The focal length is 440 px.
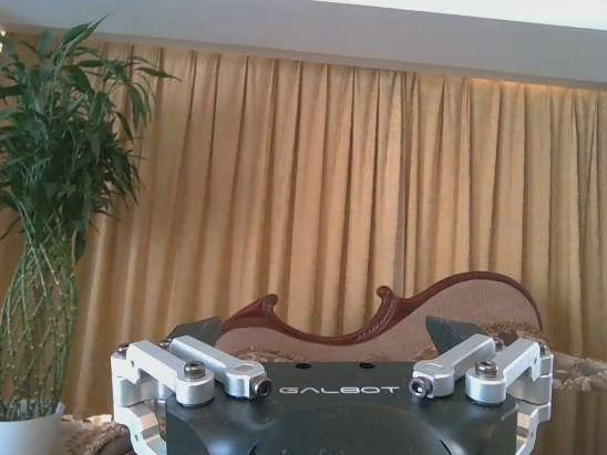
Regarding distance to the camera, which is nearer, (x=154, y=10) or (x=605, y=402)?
(x=605, y=402)

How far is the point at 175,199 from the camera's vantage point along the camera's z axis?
2664mm

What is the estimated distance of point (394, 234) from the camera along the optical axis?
105.24 inches

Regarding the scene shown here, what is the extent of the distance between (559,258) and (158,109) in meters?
2.718

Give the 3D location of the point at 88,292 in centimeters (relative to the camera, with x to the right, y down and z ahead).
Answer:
(-126.8, 38.5, 255.8)

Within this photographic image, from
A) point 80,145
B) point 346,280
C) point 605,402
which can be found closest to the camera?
point 605,402

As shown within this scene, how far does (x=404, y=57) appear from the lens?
2517 millimetres

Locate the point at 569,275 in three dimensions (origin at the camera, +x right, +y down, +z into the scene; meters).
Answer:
(1.689, 0.302, 2.750)

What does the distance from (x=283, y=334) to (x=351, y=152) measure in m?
1.262

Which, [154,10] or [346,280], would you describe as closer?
[154,10]

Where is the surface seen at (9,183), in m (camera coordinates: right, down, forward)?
(-1.231, -0.186, 1.810)

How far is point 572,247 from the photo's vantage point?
2.768 m

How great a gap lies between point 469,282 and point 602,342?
131.5cm

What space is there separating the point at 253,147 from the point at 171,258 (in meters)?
0.846

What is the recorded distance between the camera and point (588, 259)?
111.21 inches

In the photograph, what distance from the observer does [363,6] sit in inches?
78.92

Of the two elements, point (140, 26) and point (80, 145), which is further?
point (140, 26)

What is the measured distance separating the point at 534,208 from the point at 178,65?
2454mm

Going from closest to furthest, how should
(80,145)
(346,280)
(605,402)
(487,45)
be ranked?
(605,402)
(80,145)
(487,45)
(346,280)

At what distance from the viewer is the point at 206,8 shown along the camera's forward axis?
2121mm

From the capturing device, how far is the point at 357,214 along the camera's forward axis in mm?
2693

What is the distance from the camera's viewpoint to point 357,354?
2.043 meters

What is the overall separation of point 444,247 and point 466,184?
1.418 feet
